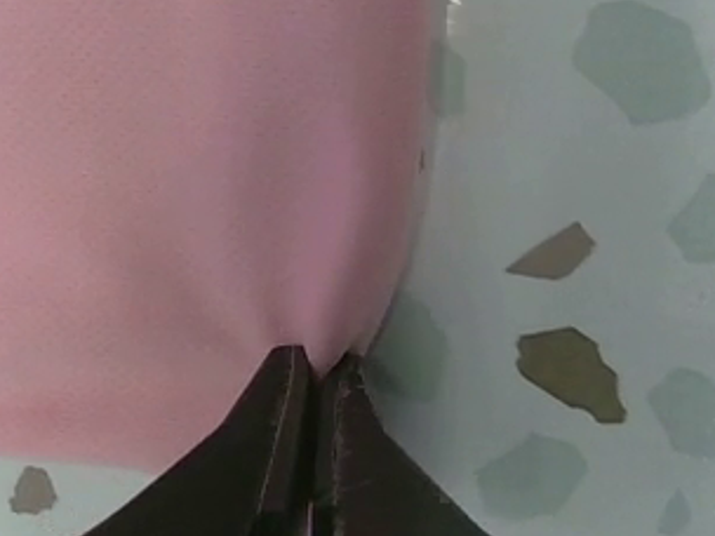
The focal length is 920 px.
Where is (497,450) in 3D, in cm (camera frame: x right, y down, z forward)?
(2.3, 3.0, 15.4)

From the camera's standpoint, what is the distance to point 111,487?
170mm

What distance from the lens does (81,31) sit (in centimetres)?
14.4

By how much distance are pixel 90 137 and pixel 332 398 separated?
62 millimetres

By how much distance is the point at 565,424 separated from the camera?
15.0 centimetres

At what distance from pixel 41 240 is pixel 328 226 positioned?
0.162ft

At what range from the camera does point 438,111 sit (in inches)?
5.55

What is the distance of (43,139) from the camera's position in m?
0.15

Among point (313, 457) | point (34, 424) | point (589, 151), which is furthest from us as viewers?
point (34, 424)

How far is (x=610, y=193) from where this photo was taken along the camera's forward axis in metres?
0.14

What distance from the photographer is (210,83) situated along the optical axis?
144mm

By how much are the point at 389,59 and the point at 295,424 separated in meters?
0.06

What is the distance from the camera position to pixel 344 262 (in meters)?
0.15

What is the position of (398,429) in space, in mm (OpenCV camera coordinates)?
(7, 27, 156)

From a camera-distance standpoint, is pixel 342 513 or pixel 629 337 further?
pixel 629 337

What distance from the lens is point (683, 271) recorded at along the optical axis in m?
0.14

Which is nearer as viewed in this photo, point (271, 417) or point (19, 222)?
point (271, 417)

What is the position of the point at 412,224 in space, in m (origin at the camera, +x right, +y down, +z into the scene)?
(0.009, -0.007, 0.146)

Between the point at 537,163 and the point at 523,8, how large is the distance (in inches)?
0.92

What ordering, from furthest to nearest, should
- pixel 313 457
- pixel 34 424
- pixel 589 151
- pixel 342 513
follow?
pixel 34 424, pixel 589 151, pixel 313 457, pixel 342 513

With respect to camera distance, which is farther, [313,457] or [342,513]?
[313,457]
